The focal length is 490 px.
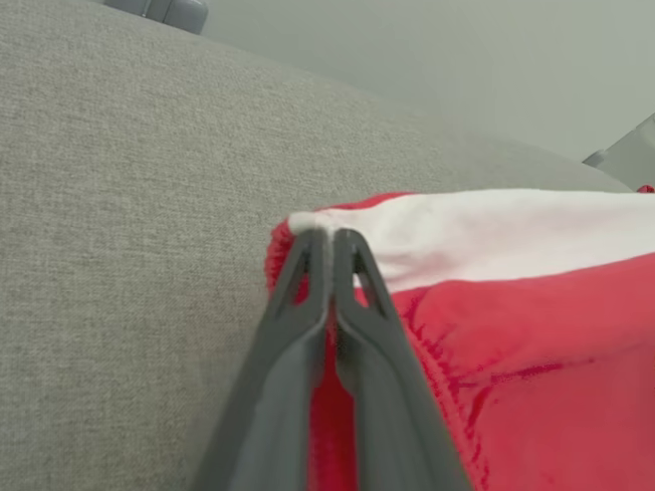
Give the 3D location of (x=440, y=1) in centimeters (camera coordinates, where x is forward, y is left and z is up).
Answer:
(63.6, -15.1, 32.6)

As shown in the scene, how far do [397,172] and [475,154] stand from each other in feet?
0.40

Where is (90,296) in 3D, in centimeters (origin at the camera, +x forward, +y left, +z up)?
(15.0, 7.3, -1.6)

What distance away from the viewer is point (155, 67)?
9.19 inches

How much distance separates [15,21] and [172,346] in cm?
16.5

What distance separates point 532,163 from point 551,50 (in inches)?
17.15

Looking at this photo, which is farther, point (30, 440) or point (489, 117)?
point (489, 117)

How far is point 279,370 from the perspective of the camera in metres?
0.07

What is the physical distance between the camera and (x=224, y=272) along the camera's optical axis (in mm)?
181

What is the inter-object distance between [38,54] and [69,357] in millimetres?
137

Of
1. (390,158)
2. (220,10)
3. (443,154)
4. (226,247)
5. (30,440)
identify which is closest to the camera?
(30,440)

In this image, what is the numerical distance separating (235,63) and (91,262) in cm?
16.7

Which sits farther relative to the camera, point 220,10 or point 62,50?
point 220,10

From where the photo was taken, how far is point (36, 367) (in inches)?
5.15

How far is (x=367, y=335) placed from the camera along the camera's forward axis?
0.251 feet

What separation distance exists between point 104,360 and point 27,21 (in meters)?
0.17

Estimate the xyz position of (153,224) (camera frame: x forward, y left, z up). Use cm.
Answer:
(17.6, 6.3, 0.8)

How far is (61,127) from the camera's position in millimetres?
180

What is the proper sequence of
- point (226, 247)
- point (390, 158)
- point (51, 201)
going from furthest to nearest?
1. point (390, 158)
2. point (226, 247)
3. point (51, 201)

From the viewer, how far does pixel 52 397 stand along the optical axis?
5.09 inches

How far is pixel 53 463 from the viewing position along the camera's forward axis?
122 mm

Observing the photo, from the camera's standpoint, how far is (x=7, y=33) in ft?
0.64

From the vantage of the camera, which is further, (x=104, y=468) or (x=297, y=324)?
(x=104, y=468)
